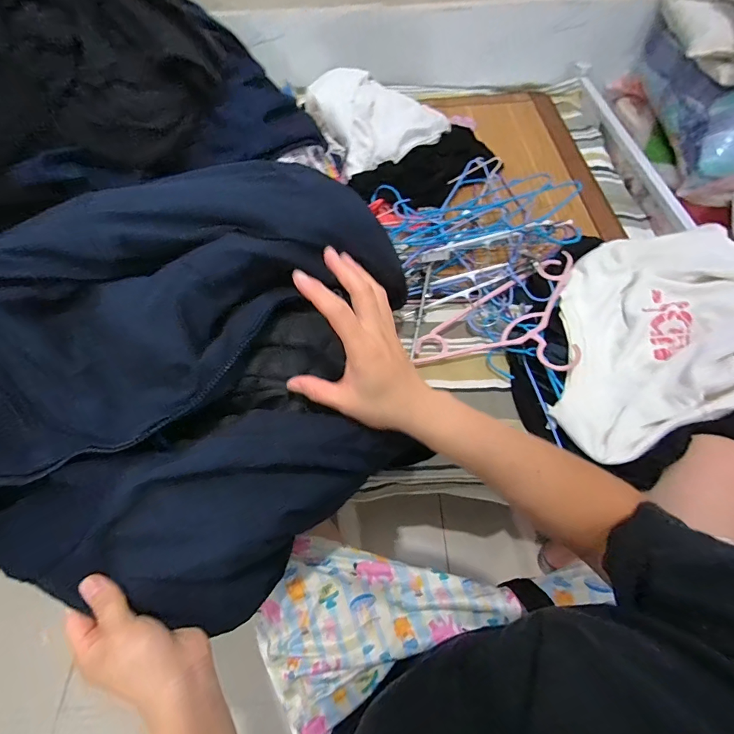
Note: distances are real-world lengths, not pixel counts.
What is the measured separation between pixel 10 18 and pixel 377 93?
757 mm

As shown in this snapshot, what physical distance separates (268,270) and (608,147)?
1.210 m

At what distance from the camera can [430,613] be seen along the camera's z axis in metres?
0.492

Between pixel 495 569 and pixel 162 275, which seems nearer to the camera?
pixel 162 275

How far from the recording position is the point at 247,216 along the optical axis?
400mm

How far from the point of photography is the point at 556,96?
4.255 feet

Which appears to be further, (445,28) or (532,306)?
(445,28)

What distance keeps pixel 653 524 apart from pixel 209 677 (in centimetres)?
38.1

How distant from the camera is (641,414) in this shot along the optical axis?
23.54 inches

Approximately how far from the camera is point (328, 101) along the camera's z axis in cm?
89.6

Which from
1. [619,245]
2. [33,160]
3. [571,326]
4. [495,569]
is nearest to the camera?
[33,160]

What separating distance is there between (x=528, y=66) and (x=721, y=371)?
1493 mm

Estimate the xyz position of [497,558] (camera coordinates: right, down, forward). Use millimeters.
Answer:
(302, 444, 905)

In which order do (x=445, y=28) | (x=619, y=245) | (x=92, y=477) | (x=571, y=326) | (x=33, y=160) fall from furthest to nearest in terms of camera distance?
(x=445, y=28)
(x=619, y=245)
(x=571, y=326)
(x=33, y=160)
(x=92, y=477)

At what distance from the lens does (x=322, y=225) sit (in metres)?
0.448

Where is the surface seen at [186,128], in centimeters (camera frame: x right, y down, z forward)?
(-24.5, -32.4, 53.1)

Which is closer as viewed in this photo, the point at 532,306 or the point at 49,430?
the point at 49,430

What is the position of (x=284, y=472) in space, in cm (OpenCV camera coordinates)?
(-7.0, 8.9, 33.1)

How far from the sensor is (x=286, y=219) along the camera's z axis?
422 millimetres

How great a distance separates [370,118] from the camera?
36.65 inches

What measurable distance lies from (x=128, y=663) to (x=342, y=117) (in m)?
1.001

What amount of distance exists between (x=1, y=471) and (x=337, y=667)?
38.4 centimetres

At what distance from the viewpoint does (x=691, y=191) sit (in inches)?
44.05
